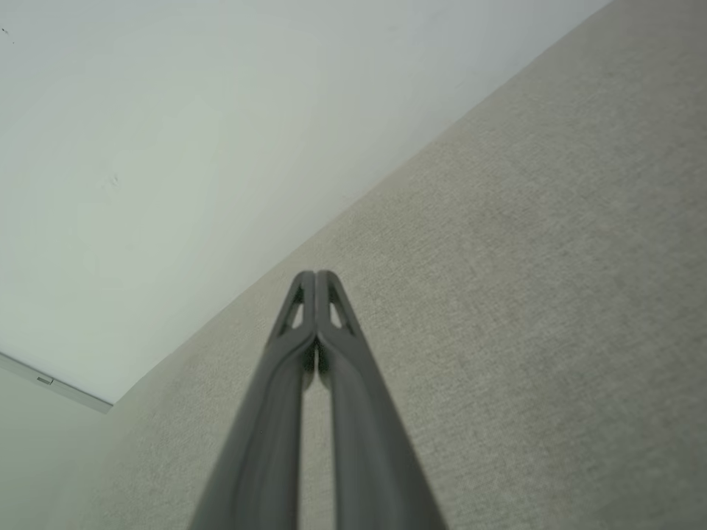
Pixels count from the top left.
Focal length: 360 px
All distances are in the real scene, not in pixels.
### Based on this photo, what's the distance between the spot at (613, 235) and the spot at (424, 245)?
approx 121 mm

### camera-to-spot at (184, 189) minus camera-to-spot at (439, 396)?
About 408 mm further away.

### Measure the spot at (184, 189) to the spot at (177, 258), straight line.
I get 154 mm.

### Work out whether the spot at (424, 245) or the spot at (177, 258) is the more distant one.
It would be the spot at (177, 258).

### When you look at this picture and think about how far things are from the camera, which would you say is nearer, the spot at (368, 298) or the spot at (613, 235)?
The spot at (613, 235).

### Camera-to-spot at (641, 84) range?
Roughly 254 mm from the viewpoint.

